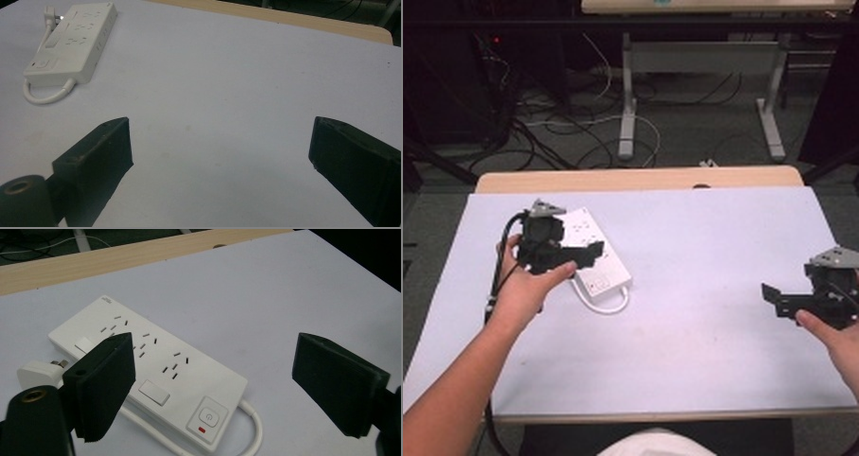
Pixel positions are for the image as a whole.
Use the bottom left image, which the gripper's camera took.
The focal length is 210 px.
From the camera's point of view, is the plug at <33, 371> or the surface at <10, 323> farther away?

the surface at <10, 323>

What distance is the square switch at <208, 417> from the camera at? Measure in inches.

7.7in

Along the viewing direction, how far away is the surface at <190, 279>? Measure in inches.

13.5in

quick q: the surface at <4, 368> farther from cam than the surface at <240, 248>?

nope

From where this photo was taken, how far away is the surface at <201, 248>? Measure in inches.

16.7in

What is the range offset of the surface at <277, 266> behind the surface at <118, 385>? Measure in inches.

12.5in

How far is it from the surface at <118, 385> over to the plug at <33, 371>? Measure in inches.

6.2in

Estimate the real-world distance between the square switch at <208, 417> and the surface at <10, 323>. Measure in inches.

10.5in

